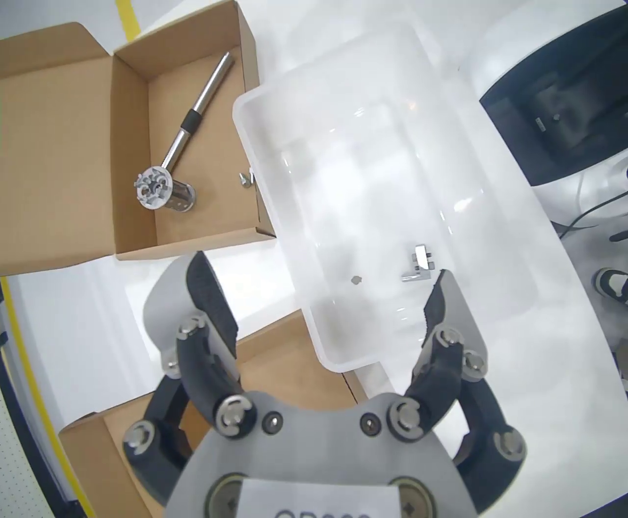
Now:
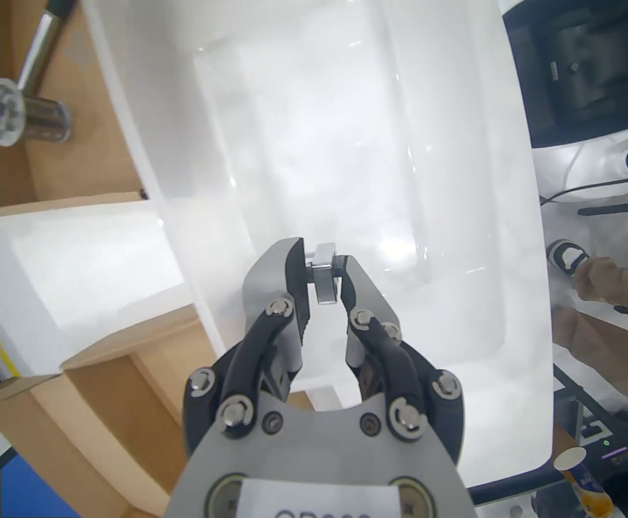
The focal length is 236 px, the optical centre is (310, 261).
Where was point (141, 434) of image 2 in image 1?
hidden
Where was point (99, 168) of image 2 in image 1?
[211, 227]
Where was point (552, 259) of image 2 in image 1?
[599, 287]
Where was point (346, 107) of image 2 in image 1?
[383, 170]
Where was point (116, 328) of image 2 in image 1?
hidden
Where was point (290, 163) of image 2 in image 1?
[348, 209]
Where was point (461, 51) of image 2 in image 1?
[456, 125]
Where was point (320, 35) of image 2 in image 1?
[361, 131]
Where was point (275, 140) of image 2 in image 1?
[337, 196]
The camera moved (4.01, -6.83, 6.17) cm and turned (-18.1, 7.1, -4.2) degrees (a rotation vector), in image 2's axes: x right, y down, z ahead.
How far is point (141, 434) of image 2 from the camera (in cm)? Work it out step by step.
In image 1: hidden, so can't triangulate
Depth ≈ 28.0 cm
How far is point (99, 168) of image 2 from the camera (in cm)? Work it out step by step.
In image 1: (211, 227)
Lens distortion: too large to triangulate
Depth ≈ 23.1 cm
